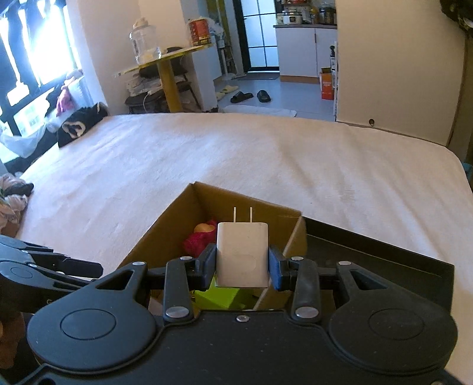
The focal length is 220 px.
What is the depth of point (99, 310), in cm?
4.9
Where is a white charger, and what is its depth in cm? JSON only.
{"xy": [242, 254], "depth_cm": 12.8}
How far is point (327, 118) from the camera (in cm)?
157.7
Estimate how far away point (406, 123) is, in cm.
111.6
